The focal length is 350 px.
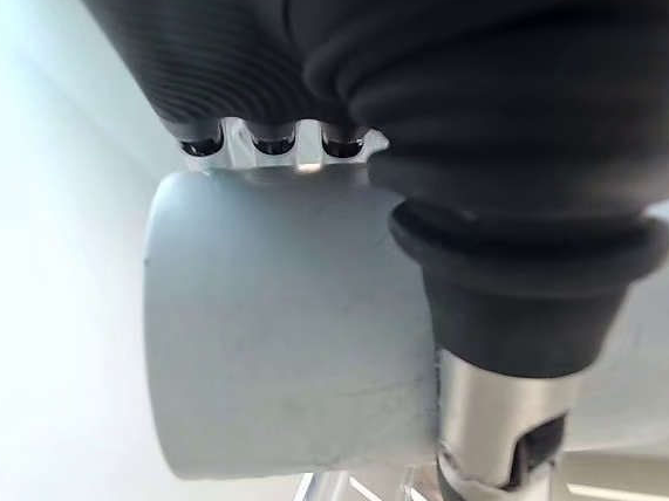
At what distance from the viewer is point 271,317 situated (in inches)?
3.24

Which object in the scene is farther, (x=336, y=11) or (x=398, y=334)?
(x=398, y=334)

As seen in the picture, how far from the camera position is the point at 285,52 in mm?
72

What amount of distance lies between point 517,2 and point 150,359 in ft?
0.32

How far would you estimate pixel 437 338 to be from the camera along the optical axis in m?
0.07

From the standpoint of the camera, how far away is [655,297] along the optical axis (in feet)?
0.27

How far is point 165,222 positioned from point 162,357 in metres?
0.03

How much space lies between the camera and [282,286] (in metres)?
0.08

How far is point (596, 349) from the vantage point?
0.07 metres

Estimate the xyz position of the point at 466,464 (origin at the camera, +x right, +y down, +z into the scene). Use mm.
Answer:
(30, 49, 80)

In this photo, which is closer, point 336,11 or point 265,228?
point 336,11

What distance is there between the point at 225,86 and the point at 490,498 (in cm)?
11.3

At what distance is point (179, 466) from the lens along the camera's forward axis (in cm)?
8.8

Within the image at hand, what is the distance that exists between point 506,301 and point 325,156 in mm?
95

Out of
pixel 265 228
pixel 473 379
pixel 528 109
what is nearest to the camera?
pixel 528 109

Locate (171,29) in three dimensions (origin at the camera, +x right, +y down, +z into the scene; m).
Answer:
(-0.032, -0.043, 0.071)

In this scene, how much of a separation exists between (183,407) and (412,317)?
59mm

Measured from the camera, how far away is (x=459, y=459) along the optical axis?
0.08 meters

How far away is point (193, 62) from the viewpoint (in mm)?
78

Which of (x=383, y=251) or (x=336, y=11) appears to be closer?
(x=336, y=11)

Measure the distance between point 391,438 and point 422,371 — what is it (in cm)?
2.2

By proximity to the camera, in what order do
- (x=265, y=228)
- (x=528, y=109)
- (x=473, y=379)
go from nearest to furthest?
1. (x=528, y=109)
2. (x=473, y=379)
3. (x=265, y=228)

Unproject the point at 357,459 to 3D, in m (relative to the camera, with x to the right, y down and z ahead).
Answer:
(0.006, 0.056, 0.093)
